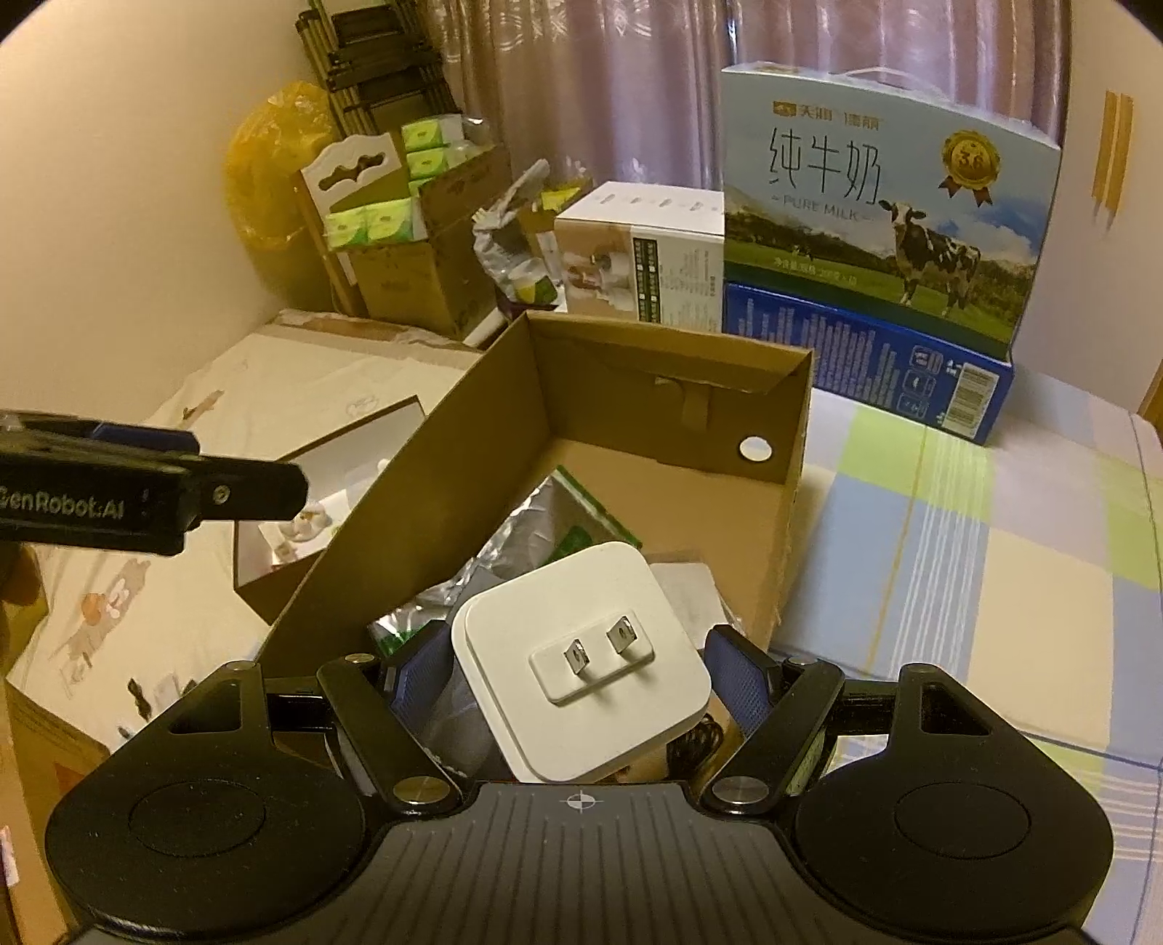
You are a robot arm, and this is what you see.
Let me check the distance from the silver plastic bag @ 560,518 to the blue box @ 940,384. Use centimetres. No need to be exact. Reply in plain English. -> Around 35 centimetres, point to point.
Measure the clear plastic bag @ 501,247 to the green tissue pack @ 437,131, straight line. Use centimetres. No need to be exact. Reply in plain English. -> roughly 43 centimetres
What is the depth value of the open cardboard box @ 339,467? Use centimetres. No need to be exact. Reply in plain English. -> Looks like 83 centimetres.
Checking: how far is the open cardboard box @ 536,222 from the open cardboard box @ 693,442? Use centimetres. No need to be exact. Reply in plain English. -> The distance is about 84 centimetres.
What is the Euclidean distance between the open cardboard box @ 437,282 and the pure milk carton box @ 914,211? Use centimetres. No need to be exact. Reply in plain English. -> Approximately 99 centimetres.
